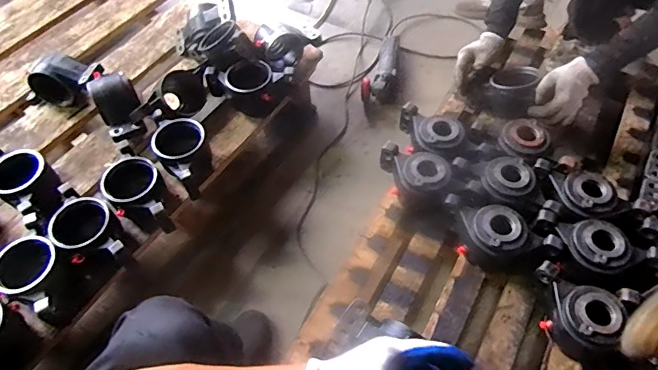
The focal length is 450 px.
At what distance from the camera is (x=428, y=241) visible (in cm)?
95.9

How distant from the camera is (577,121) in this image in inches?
43.09

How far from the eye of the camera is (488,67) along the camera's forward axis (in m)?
1.12

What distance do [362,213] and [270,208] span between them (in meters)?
0.24

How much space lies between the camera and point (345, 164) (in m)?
1.21

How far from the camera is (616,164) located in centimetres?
107.5

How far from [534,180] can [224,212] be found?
72.5 centimetres

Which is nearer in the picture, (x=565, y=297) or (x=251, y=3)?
(x=565, y=297)

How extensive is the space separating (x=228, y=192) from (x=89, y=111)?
1.444ft

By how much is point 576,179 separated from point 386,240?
40.7 centimetres

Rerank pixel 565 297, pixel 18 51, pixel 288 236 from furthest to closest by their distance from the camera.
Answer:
pixel 18 51 > pixel 288 236 > pixel 565 297

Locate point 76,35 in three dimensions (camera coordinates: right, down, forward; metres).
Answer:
(-0.783, -0.463, 1.394)

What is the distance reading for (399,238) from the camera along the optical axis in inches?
38.78

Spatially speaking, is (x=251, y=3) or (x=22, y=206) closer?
(x=22, y=206)

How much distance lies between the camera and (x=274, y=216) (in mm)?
1135

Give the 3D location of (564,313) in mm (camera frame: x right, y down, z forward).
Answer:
(414, 226, 792)

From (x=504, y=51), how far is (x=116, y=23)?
1199 mm

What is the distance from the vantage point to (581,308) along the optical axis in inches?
30.37

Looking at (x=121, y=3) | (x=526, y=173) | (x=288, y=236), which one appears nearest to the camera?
(x=526, y=173)

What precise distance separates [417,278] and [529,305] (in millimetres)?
233

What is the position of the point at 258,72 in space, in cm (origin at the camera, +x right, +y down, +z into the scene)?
(-17.8, -28.2, 113.2)

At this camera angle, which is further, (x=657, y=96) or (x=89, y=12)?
(x=89, y=12)

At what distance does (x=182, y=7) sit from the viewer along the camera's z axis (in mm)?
1490
